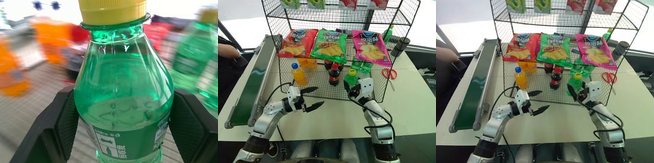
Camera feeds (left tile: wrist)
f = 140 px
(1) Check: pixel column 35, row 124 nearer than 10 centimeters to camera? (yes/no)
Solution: Yes.
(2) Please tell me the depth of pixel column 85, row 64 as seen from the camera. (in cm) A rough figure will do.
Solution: 7 centimeters from the camera.
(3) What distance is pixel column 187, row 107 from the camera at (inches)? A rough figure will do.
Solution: Around 3 inches.
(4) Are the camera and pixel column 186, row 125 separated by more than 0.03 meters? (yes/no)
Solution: Yes.
